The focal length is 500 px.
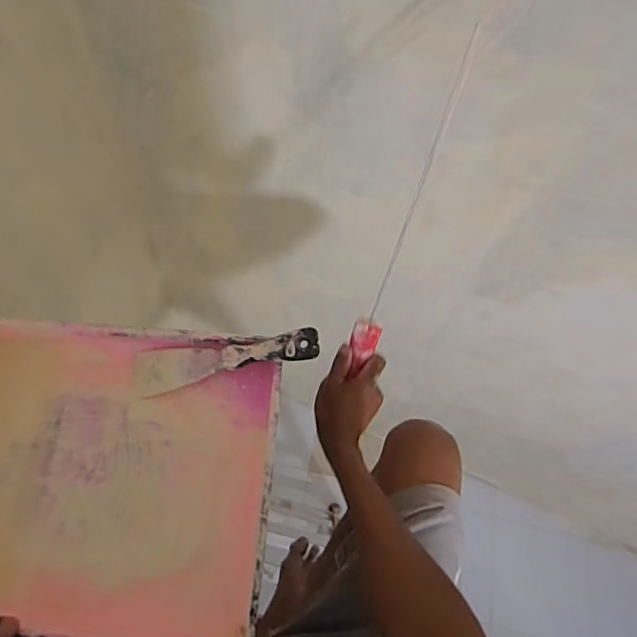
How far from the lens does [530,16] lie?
57.8cm

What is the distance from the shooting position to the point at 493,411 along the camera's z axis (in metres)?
1.84

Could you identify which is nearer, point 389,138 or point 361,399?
point 361,399

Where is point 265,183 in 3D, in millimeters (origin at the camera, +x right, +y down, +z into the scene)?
(-121, -299, 1068)

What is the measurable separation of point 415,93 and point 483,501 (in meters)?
1.85

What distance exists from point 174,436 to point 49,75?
667mm

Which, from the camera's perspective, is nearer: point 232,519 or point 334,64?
point 232,519

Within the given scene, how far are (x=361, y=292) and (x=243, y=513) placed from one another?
0.84 metres

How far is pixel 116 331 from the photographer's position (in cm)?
50.1

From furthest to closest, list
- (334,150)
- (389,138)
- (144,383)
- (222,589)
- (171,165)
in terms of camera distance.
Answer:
(171,165) > (334,150) > (389,138) > (144,383) > (222,589)

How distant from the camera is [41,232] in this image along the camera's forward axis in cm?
85.1

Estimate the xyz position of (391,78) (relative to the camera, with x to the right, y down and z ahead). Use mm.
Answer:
(101, -349, 717)

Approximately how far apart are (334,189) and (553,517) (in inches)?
74.31

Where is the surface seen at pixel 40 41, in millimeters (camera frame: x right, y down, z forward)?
(-449, -447, 719)

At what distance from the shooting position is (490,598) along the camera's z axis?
2.22m

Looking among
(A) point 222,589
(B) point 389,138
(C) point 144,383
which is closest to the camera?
(A) point 222,589

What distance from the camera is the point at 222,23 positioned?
735 mm

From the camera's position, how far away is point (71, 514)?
0.47m

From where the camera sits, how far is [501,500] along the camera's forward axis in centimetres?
214.0

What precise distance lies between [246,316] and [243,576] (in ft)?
3.93

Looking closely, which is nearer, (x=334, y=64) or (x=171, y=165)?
(x=334, y=64)

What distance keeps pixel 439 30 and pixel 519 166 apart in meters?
0.26

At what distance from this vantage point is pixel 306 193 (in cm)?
104.5
